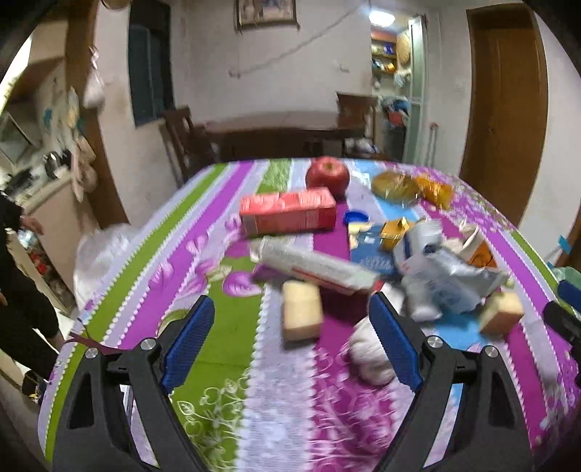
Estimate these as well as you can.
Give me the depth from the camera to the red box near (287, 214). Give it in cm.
About 29.7 centimetres
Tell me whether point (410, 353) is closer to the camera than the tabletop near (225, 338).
Yes
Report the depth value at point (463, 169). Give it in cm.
About 161.1 centimetres
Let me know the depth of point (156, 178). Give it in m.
About 1.546 metres
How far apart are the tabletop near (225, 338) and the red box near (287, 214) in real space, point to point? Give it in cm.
About 17.8 centimetres
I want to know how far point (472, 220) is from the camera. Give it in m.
About 0.333 metres
